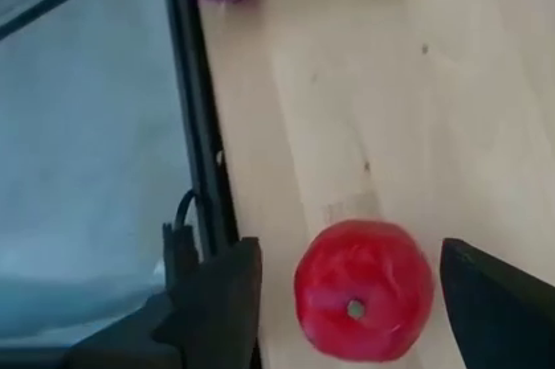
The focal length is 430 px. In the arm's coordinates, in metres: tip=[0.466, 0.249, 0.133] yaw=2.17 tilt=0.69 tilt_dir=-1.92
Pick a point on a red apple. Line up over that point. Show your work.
Red apple: at (363, 291)
Spot straight below the gripper: (426, 259)
Error right in the image ≈ -0.024 m
Error up in the image ≈ -0.014 m
Image right, in the arm's axes = (cos(yaw), sin(yaw)) = (cos(2.17), sin(2.17)) = (-0.564, 0.826)
Image up, in the arm's axes = (-sin(yaw), cos(yaw)) = (-0.826, -0.564)
Move = error right × image right + error up × image up = -0.024 × (-0.564, 0.826) + (-0.014) × (-0.826, -0.564) = (0.025, -0.012) m
Goal = tip + move = (0.466, 0.249) + (0.025, -0.012) = (0.491, 0.237) m
Length of the move = √(0.025² + (-0.012)²) = 0.028 m
Already lined up (within 0.02 m)? 0.028 ≥ 0.02, so no
